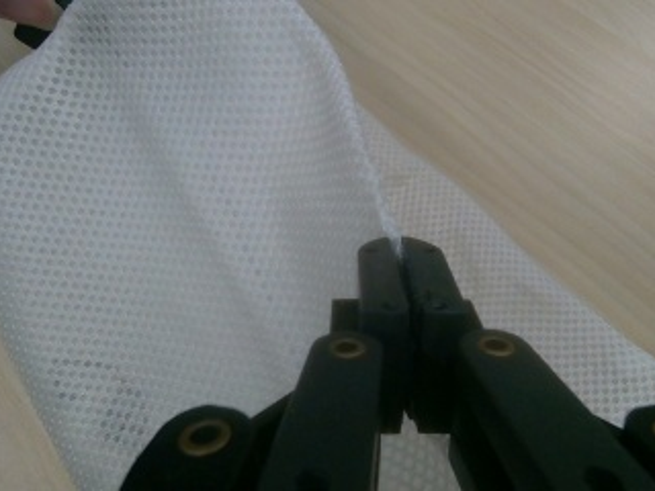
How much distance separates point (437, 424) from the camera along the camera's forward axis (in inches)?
3.07

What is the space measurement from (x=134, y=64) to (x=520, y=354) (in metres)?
0.162

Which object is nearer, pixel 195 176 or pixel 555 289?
pixel 195 176

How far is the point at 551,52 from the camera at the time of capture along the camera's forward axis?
259mm

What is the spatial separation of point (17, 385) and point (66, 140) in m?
0.124

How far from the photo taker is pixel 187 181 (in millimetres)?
164

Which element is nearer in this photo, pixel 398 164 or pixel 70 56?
pixel 70 56

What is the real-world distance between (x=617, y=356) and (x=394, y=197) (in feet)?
0.409

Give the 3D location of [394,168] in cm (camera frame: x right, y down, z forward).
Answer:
(3.6, -4.1, 23.4)

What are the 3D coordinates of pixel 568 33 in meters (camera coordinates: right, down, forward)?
(0.148, -0.131, 0.263)

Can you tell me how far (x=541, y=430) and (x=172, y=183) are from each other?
5.82 inches

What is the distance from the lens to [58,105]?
0.548 feet

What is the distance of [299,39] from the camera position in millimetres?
145

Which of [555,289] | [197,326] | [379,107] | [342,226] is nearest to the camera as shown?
[342,226]

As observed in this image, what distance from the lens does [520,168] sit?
0.764 feet

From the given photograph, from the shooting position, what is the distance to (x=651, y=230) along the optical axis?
21.5 cm

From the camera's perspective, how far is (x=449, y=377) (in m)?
0.076

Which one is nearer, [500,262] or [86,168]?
[86,168]

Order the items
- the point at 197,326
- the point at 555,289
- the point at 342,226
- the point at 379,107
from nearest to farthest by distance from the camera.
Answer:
the point at 342,226, the point at 197,326, the point at 555,289, the point at 379,107

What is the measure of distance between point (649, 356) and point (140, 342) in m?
0.207

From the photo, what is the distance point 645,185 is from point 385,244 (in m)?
0.194

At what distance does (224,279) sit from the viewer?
0.157 m

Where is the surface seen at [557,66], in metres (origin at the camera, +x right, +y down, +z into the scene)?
(0.137, -0.107, 0.255)
